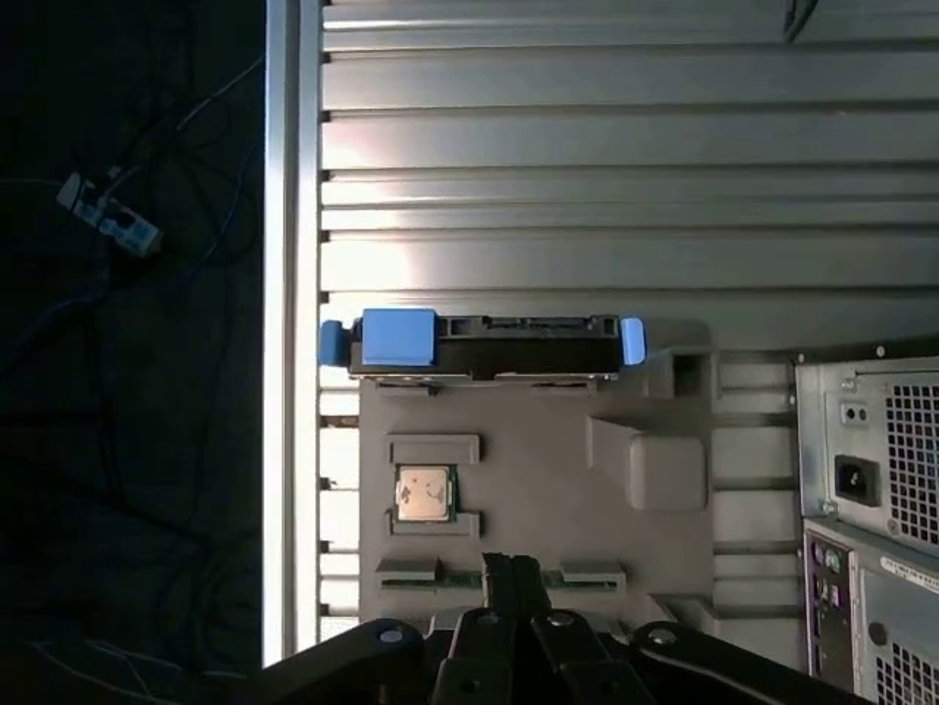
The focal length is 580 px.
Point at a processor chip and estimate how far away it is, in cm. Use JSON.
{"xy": [426, 485], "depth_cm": 35.1}
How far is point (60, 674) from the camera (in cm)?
119.0
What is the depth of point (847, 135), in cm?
36.5
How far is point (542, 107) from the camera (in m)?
0.373
